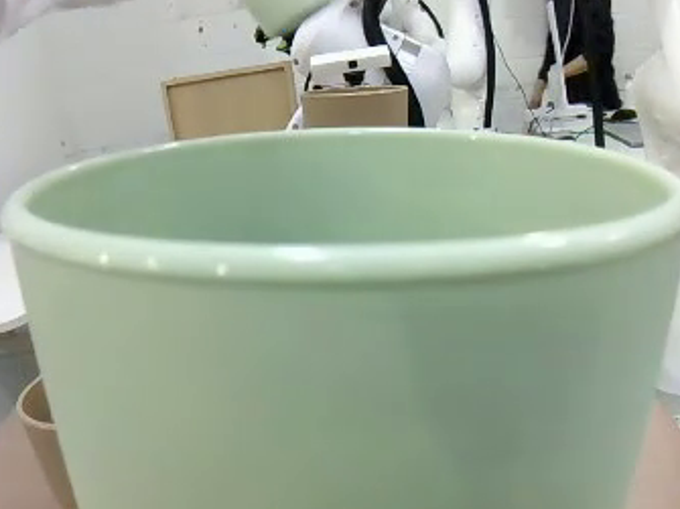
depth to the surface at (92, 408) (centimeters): 6.4
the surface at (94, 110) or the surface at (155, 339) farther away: surface at (94, 110)
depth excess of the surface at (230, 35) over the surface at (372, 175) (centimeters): 336.8
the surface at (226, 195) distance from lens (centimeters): 11.7
